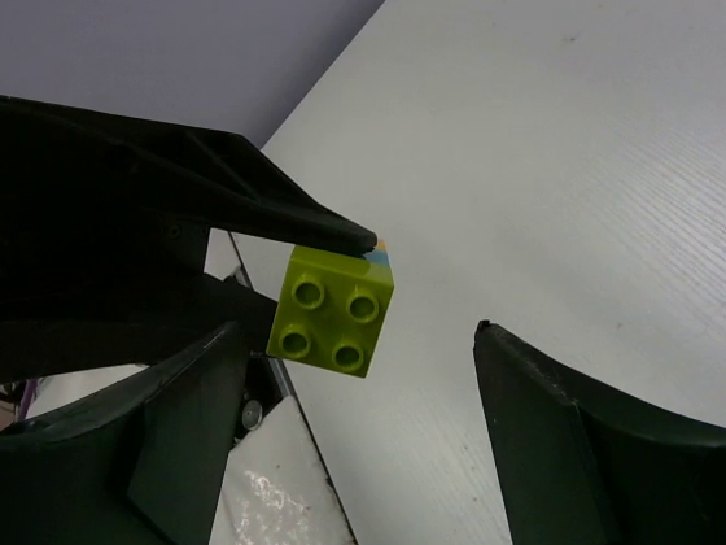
how far is it the spot at pixel x=363, y=400 to the spot at pixel x=318, y=439
Report lengths in cm. Leave out the unit.
6.0

I'd like the distance from the camera to the spot at pixel x=278, y=261. Report lengths in cm. Leave out the unit.
59.6

Which of these two is further from the camera: the spot at pixel x=348, y=183, the spot at pixel x=359, y=488?
spot at pixel x=348, y=183

what depth is the spot at pixel x=363, y=400 at
Report lengths in cm. Leave out the unit.
45.4

Camera distance of the spot at pixel x=239, y=501 (cm)? Leave out the unit.
50.6

Distance of the spot at pixel x=318, y=439 from the lens (cm)? Leave out the unit.
47.1

Roughly how far is the spot at pixel x=359, y=488 from the spot at pixel x=348, y=183 in the actual scene (cm)? Leave out the unit.
31.3

